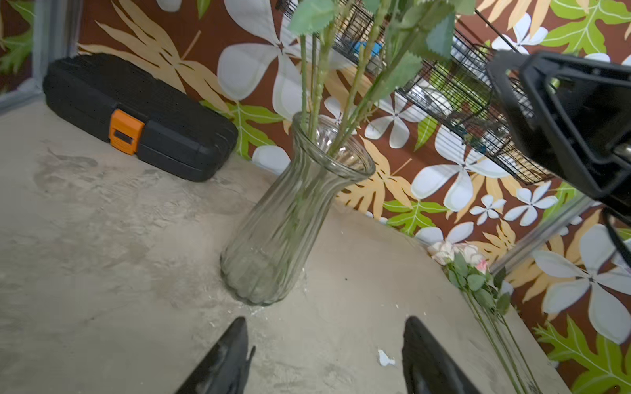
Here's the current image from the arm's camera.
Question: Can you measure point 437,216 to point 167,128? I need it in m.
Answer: Roughly 0.67 m in a straight line.

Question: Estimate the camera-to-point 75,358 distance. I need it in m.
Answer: Somewhere near 0.23 m.

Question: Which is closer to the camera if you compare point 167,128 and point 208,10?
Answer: Point 167,128, I think.

